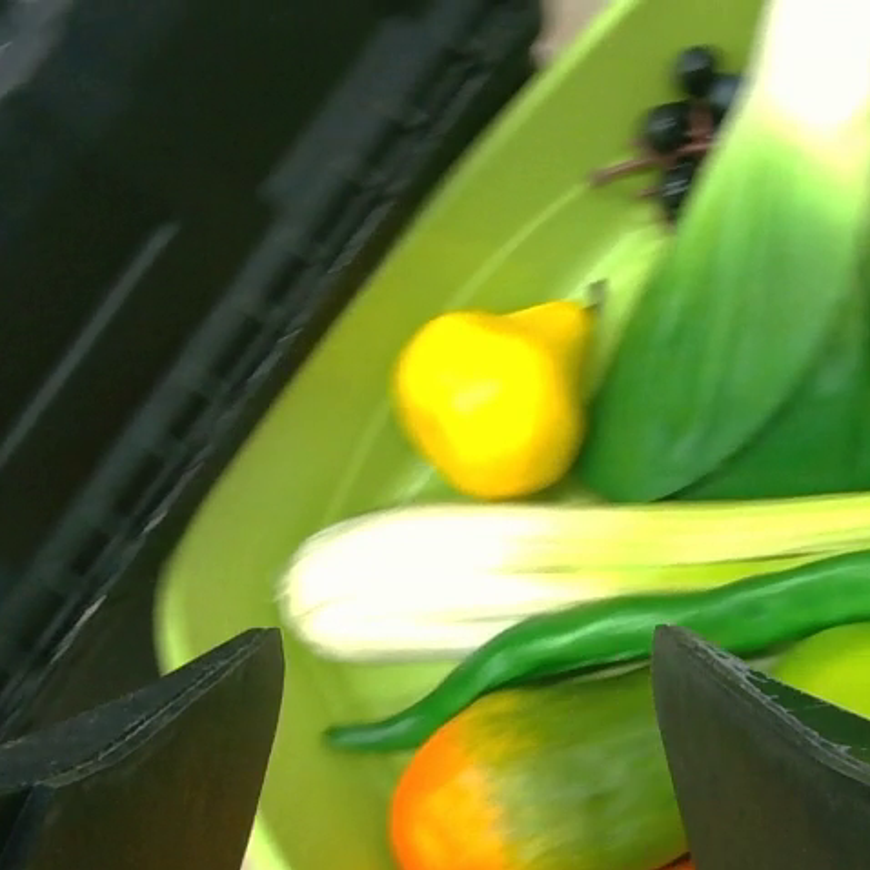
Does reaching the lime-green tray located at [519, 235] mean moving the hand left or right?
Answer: right
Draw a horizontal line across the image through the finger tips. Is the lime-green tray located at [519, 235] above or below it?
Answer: above
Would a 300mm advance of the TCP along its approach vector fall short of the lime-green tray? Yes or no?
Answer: no
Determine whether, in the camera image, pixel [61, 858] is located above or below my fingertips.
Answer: below
